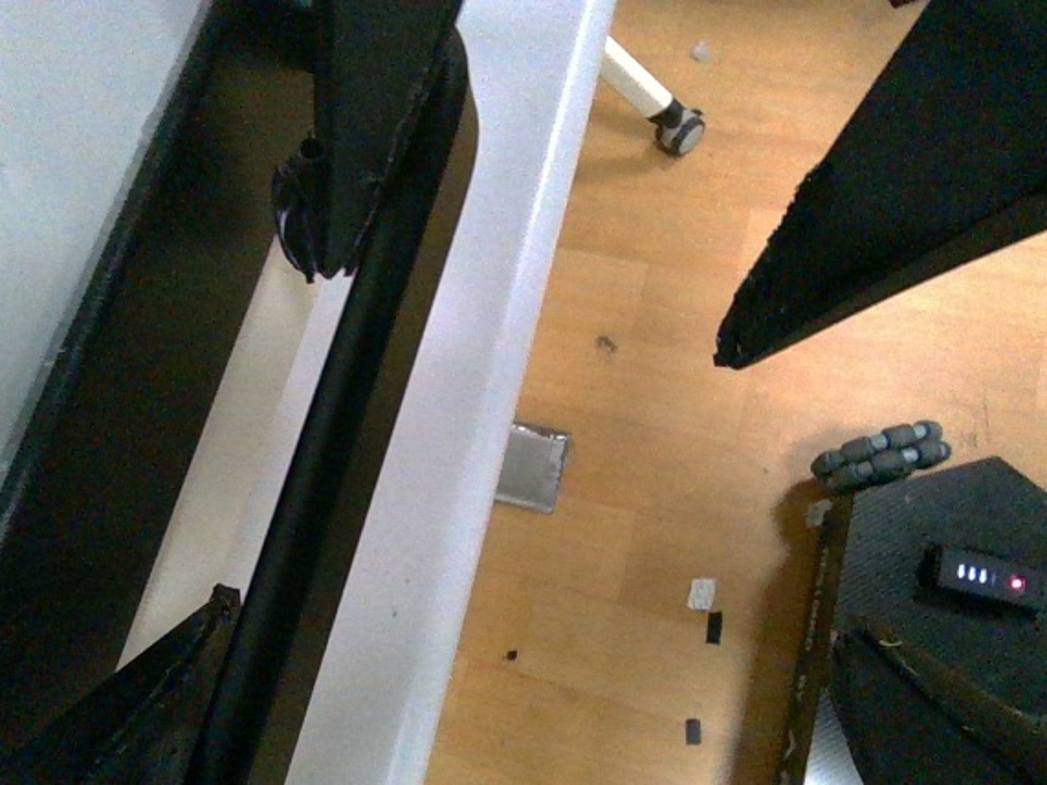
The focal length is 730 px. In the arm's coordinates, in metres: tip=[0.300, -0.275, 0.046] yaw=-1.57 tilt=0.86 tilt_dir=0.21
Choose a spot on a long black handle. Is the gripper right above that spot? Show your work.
Long black handle: pixel (301, 505)
Spot straight below the gripper: (610, 677)
Gap right in the image ≈ -0.025 m
Gap up in the image ≈ 0.010 m
Image right, in the arm's axes = (cos(yaw), sin(yaw)) = (cos(-1.57), sin(-1.57)) = (0.001, -1.000)
Image up, in the arm's axes = (-sin(yaw), cos(yaw)) = (1.000, 0.001)
Move = gap right × image right + gap up × image up = -0.025 × (0.001, -1.000) + 0.010 × (1.000, 0.001) = (0.010, 0.025) m
Target = tip + move = (0.300, -0.275) + (0.010, 0.025) = (0.310, -0.250) m
Distance to move = √(0.010² + 0.025²) = 0.027 m
Lined up (within 0.02 m)? 0.027 ≥ 0.02, so no
